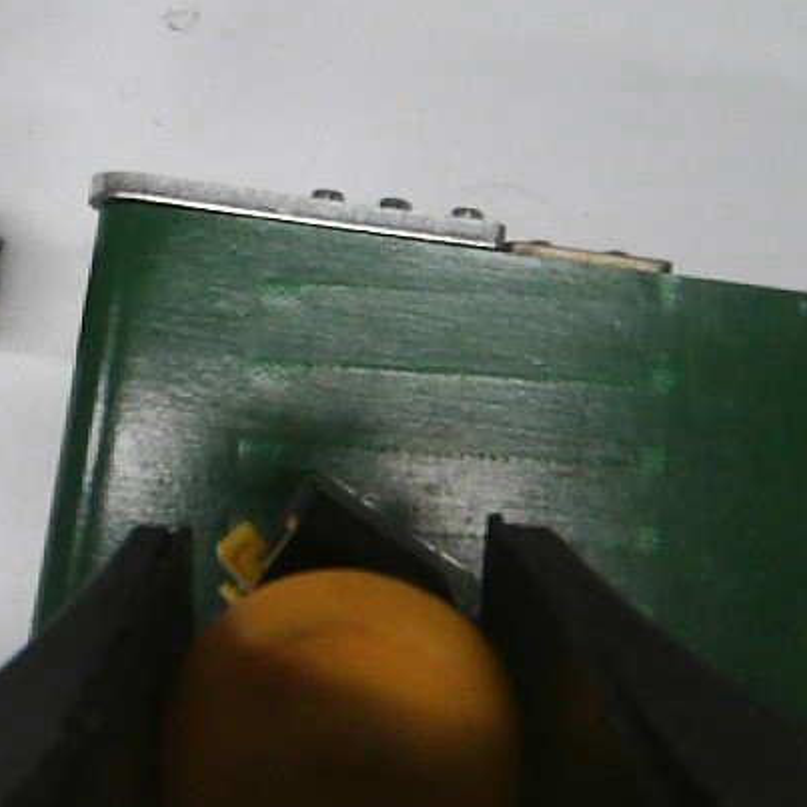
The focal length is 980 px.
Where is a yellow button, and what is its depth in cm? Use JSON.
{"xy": [345, 731], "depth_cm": 10.1}
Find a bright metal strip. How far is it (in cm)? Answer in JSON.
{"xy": [293, 209], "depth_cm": 18.8}
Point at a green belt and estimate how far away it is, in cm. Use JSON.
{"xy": [495, 431], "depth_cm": 18.6}
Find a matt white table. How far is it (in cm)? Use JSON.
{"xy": [495, 55], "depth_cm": 26.7}
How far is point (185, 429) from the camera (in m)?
0.184
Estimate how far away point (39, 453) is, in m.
0.251
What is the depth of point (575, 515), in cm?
18.4
